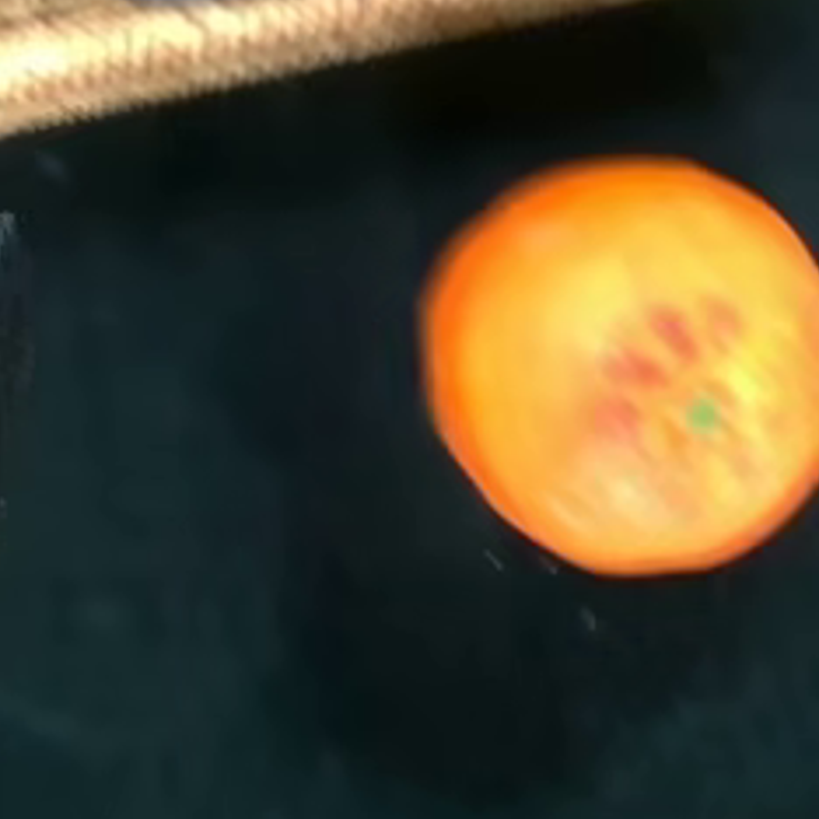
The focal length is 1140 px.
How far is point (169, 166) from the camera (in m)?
0.225
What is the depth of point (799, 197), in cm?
24.0
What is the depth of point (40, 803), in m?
0.224
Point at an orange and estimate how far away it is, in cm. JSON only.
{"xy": [638, 372], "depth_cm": 16.8}
